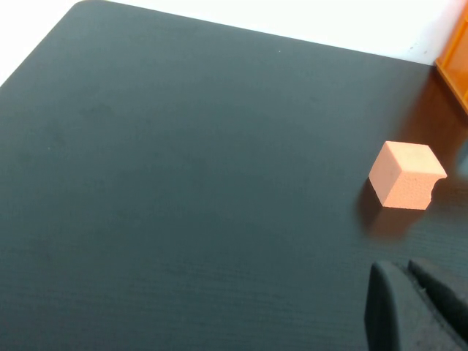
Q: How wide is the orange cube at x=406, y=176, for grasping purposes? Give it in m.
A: 0.05
